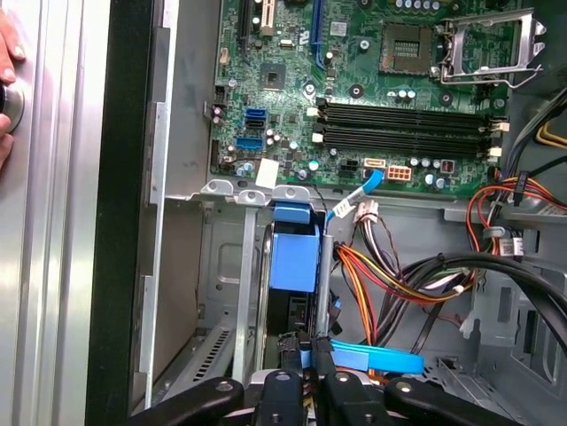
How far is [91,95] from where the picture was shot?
330mm

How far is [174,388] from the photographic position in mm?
207

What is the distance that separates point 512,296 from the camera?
254mm

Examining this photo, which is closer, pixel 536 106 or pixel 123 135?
pixel 123 135

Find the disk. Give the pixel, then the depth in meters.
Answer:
[292, 258], 0.165 meters

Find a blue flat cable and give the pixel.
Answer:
(376, 363)

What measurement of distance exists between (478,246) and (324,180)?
0.14 meters

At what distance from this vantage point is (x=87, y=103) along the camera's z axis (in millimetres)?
330

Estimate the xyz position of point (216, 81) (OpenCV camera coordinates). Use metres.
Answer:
(-0.058, -0.118, 0.304)

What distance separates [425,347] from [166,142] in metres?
0.29

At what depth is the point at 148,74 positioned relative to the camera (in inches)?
5.89

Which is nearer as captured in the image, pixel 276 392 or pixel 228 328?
pixel 276 392

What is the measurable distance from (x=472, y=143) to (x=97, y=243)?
0.28 meters

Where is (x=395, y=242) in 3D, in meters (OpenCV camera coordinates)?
(0.100, 0.023, 0.311)

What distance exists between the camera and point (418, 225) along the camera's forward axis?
0.31 metres

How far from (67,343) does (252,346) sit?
265 mm

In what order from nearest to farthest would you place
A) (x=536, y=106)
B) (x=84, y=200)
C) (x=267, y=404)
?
(x=267, y=404)
(x=536, y=106)
(x=84, y=200)

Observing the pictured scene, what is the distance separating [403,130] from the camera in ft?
0.96

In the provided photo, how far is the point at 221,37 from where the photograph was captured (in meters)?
0.30
